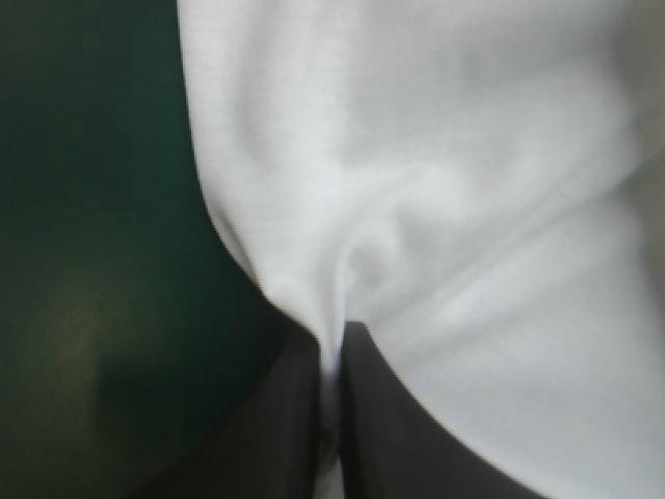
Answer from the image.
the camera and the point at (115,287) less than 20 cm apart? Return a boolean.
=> true
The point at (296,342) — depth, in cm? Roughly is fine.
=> 10 cm
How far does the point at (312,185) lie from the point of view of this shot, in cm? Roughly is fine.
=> 11 cm
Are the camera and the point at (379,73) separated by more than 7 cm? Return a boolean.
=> true
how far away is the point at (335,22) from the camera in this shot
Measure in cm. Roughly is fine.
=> 11 cm
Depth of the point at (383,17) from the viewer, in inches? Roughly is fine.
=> 5 in
